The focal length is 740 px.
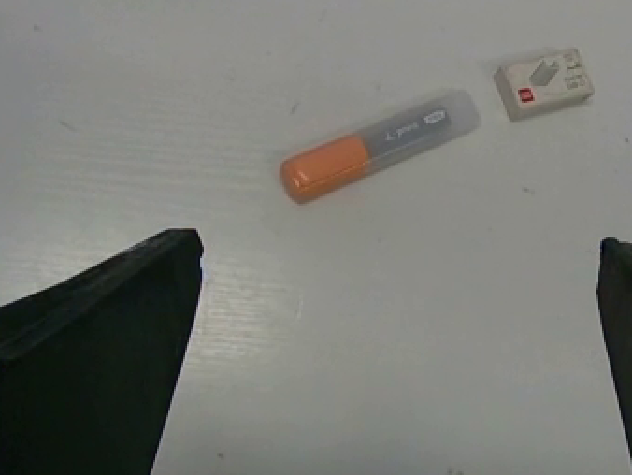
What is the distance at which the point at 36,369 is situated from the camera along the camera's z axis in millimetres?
95

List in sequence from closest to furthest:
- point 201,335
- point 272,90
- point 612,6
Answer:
1. point 201,335
2. point 272,90
3. point 612,6

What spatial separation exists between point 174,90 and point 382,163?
0.387ft

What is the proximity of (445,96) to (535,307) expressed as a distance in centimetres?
13.2

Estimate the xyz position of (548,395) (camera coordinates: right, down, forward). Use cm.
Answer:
(12.7, 8.6, 39.4)

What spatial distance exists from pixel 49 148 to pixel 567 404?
30.3 centimetres

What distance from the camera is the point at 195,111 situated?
0.402 m

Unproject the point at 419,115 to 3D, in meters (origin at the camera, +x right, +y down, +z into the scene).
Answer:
(0.058, -0.069, 0.405)

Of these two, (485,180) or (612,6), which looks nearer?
(485,180)

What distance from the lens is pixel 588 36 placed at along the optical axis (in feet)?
1.450

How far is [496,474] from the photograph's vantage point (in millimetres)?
383

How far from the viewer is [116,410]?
0.119 m

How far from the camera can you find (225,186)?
15.59 inches

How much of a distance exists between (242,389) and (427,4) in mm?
245

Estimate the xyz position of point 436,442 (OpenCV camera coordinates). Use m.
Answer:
(0.063, 0.105, 0.383)

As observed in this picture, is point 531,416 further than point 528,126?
No

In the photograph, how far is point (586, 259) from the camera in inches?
16.21

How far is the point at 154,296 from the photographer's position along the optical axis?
13.2 centimetres

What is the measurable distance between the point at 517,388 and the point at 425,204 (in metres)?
0.111

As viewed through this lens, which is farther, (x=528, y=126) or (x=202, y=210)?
(x=528, y=126)

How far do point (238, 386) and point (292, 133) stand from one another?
0.442 feet

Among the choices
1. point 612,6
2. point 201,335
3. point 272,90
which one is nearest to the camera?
point 201,335

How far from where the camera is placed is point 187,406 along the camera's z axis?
373 millimetres
